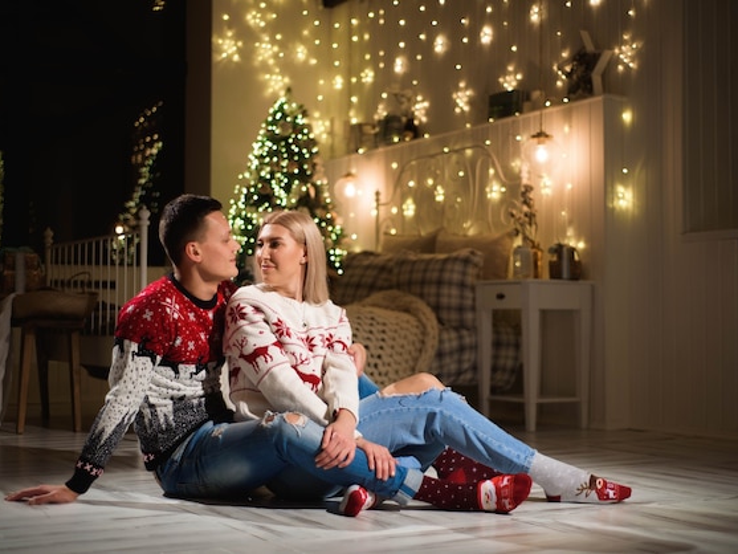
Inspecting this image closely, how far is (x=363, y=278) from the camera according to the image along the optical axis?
618cm

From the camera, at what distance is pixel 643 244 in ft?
17.7

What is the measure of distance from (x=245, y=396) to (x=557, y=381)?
3200 mm

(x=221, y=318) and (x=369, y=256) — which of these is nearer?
(x=221, y=318)

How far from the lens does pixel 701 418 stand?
5.06 meters

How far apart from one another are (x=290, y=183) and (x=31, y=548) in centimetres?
475

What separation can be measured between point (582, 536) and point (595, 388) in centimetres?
297

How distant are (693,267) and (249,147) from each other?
3.42m

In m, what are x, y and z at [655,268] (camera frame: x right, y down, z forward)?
(1.39, -0.04, 5.39)

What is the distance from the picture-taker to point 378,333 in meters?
5.21

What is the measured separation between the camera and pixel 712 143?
17.4 ft

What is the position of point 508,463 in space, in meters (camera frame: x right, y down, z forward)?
(0.34, 0.45, 2.69)

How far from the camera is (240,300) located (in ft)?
8.97

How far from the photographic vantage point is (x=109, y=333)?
17.8 feet

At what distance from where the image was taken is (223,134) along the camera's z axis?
7.46 meters

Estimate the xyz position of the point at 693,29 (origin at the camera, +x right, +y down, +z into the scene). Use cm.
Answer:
(154, -117, 526)

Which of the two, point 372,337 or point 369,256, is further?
point 369,256

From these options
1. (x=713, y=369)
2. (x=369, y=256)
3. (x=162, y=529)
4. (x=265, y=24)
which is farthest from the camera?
(x=265, y=24)

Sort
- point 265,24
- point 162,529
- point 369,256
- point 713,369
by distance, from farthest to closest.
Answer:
point 265,24, point 369,256, point 713,369, point 162,529

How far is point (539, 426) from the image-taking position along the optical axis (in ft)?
18.0

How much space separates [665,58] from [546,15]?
2.96 ft

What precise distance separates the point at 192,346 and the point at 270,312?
22 centimetres

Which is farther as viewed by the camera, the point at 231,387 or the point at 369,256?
the point at 369,256
